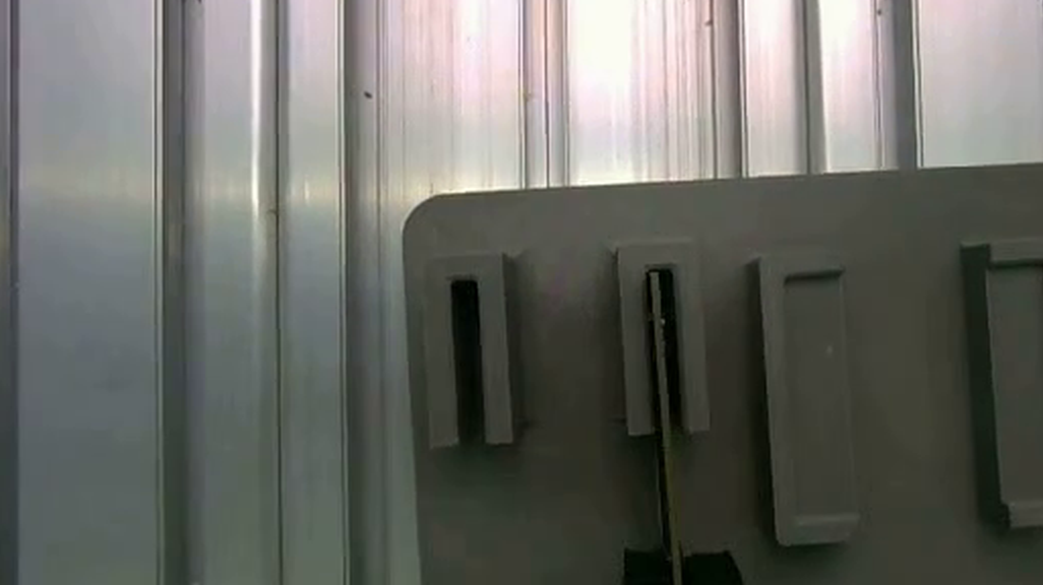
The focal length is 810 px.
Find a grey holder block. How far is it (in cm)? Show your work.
Location: (1019, 285)
Opposite edges: (1016, 239), (1033, 527)
Apparent size = sqrt((1033 - 1016)^2 + (527 - 239)^2) = 289 px
True size ≈ 5.9 cm
Depth = focal length * true size / apparent size = 810 * 5.9 / 289 = 16.5 cm
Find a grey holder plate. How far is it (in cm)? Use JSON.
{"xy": [938, 456], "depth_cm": 17.1}
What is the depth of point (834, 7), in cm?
18.4
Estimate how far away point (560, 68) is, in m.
0.184
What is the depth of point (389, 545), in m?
0.177
